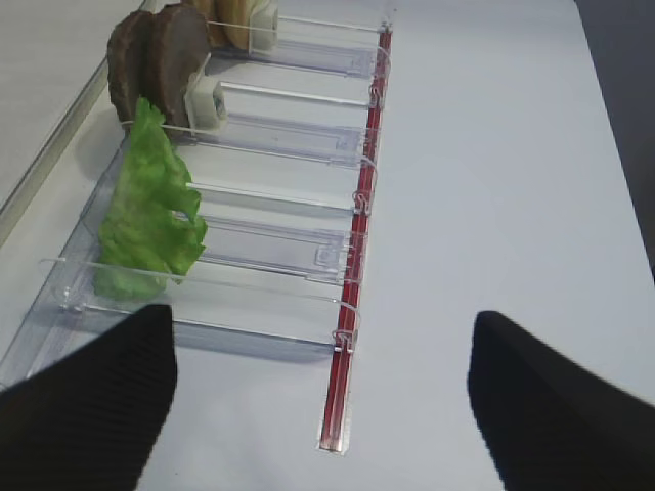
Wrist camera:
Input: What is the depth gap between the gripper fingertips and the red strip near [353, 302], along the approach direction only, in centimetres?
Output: 17.2 centimetres
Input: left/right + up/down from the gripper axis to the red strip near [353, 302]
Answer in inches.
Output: 0.6 inches to the right, 3.6 inches down
